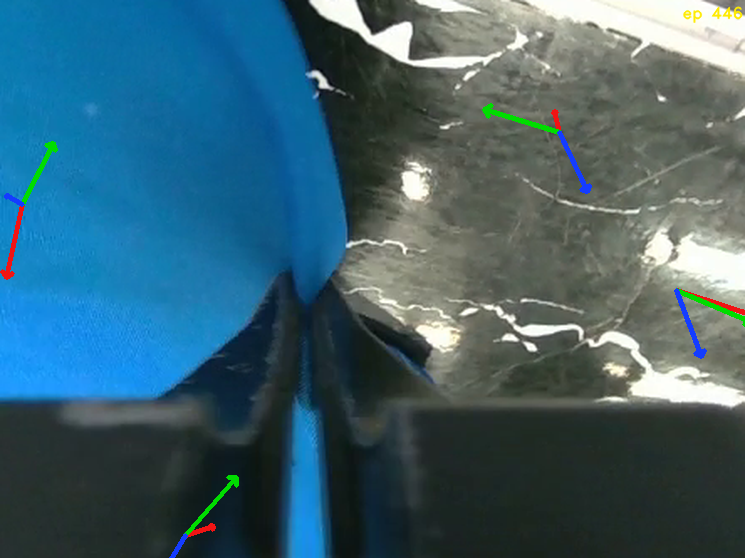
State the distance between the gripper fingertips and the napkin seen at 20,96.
0.07 metres

